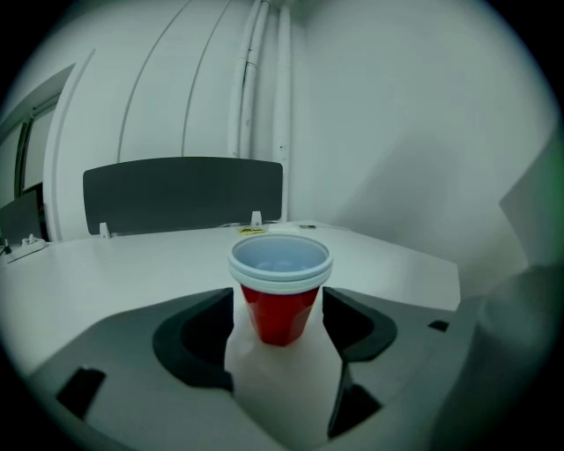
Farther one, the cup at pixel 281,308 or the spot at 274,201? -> the spot at 274,201
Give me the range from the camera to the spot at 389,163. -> 386 millimeters
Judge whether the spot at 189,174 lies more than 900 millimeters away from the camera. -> no
